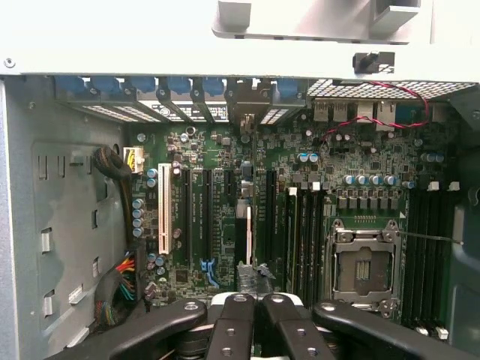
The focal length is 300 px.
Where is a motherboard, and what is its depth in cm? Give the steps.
Pixel: (286, 198)
Endpoints: (134, 204), (413, 219)
Span in pixels = √((413 - 134)² + (219 - 204)²) = 279 px
Real span ≈ 27.6 cm
Depth = focal length × real span / span in pixels = 300 × 27.6 / 279 = 29.7 cm
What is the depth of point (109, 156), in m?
0.226
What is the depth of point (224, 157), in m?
0.287
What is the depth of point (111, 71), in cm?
13.4
